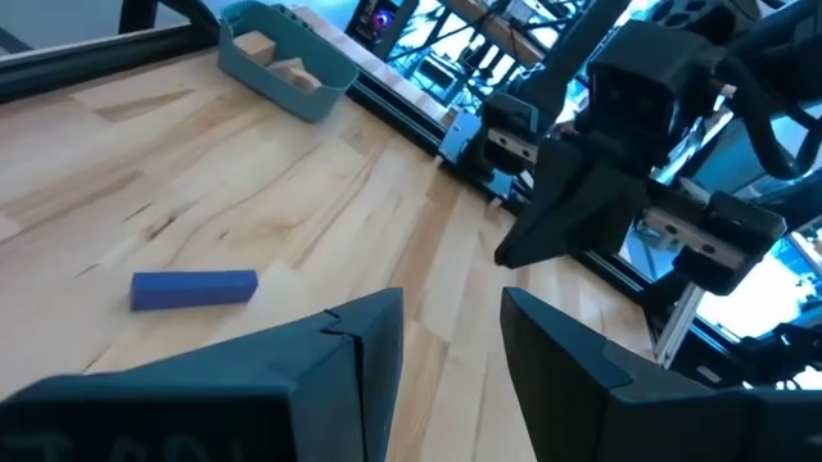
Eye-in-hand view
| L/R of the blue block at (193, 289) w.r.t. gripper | left |
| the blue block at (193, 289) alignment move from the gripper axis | left by 16 cm and down by 7 cm |
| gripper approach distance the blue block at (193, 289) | 15 cm |
